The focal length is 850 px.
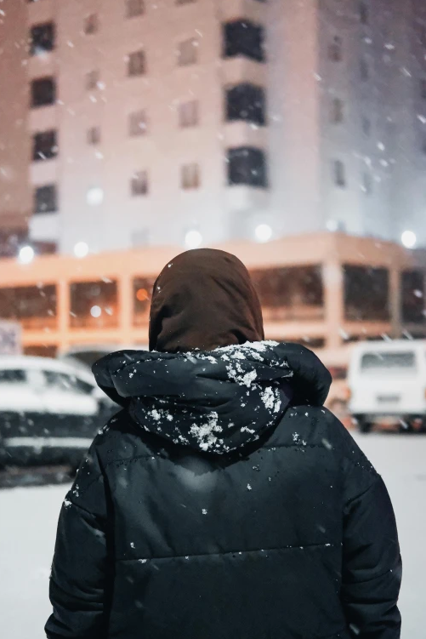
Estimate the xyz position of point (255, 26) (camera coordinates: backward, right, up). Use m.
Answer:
(-40.14, 2.00, 13.77)

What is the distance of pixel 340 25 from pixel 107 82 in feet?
40.3

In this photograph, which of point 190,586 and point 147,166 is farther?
point 147,166

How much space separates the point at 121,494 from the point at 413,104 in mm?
48268

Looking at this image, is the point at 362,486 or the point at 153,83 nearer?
the point at 362,486

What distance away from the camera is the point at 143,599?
1.79 m

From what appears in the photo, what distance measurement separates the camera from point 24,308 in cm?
4563

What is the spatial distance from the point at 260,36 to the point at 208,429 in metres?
40.9

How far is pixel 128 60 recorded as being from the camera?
43981mm

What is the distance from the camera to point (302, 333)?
115ft

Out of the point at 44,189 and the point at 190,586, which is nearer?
the point at 190,586

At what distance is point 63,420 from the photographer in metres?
10.9

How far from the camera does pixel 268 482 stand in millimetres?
1845

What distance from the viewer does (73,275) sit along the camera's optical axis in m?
41.3

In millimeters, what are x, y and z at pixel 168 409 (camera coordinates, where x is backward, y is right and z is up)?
(-1809, -94, -191)

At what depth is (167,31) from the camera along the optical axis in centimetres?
4216

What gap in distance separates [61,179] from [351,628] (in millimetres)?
45599

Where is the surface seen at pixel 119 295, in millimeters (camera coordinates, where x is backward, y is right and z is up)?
(-39792, -4355, 1109)

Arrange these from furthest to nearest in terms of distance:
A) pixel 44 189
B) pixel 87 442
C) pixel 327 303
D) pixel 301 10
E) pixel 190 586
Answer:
pixel 44 189 > pixel 301 10 > pixel 327 303 > pixel 87 442 > pixel 190 586

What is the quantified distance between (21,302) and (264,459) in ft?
149

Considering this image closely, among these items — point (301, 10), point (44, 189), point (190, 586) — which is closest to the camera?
point (190, 586)

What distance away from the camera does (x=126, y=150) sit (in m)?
43.3

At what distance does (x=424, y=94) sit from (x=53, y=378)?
137 feet
